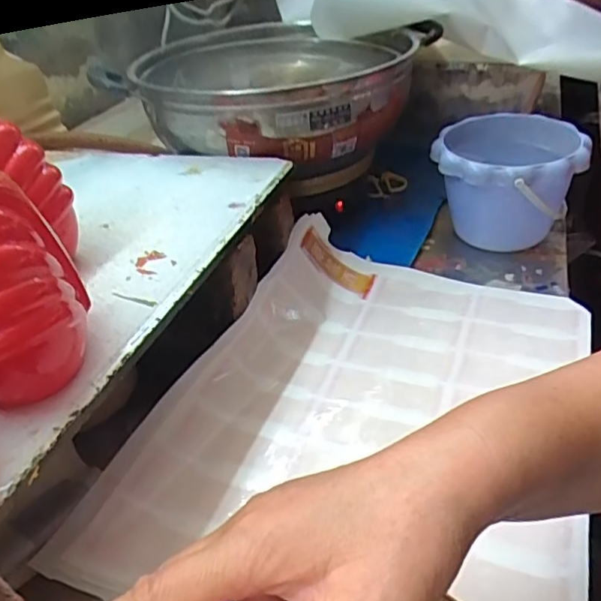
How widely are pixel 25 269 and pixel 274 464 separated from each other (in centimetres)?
22.6

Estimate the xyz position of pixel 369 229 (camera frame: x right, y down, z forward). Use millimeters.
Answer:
(86, -88, 718)

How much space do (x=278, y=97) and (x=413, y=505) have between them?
424mm

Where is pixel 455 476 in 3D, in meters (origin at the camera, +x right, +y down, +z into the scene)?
(0.055, 0.063, 0.205)

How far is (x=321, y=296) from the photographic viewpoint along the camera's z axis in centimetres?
57.2

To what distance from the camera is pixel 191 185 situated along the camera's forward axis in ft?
1.747

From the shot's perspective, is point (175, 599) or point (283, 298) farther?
point (283, 298)

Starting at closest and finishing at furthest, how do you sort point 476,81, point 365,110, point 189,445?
point 189,445 < point 365,110 < point 476,81

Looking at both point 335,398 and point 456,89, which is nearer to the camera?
point 335,398

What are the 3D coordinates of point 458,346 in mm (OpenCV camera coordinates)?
(142, 41, 521)

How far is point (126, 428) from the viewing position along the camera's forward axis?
46.4 centimetres

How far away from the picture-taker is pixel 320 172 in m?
0.625

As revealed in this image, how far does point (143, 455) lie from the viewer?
423mm

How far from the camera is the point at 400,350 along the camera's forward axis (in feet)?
1.717

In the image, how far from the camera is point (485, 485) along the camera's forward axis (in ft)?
0.675

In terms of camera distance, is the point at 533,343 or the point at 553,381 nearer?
the point at 553,381

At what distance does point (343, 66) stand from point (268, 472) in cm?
60.0

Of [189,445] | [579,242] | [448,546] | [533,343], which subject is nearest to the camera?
[448,546]

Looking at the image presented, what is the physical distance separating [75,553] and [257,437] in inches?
5.80

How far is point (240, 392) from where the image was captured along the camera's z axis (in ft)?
1.578

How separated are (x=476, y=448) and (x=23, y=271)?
0.233 m

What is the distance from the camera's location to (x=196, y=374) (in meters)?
0.472

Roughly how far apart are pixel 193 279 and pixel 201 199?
11.9 cm
